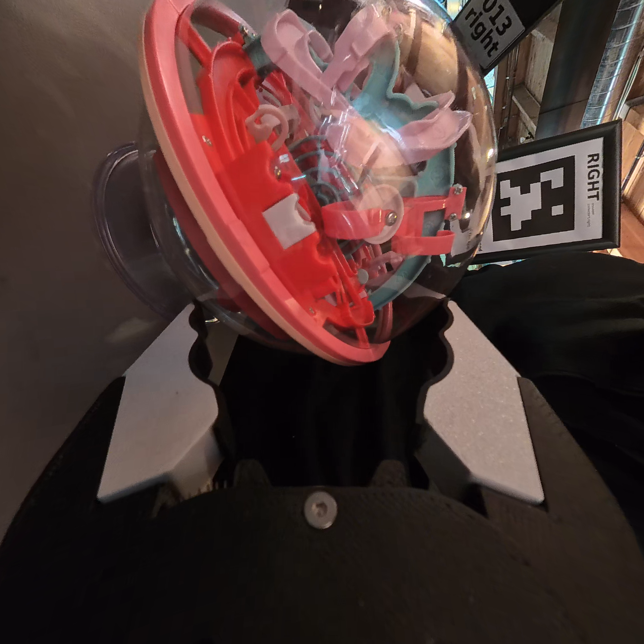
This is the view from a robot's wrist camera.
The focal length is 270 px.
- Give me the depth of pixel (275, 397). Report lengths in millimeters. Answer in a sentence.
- In this image, the depth of pixel (275, 397) is roughly 238 millimeters.
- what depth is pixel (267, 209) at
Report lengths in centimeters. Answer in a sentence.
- Pixel (267, 209) has a depth from the camera of 7.3 centimeters.
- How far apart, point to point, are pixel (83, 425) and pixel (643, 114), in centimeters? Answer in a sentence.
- From pixel (83, 425) to pixel (643, 114) it is 484.8 centimeters.
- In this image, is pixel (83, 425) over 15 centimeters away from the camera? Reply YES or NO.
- NO
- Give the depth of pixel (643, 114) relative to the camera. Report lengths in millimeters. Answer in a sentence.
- Along the camera's viewing axis, pixel (643, 114) is 2788 millimeters out.
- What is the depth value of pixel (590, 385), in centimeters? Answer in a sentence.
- Pixel (590, 385) appears at a camera distance of 21.1 centimeters.
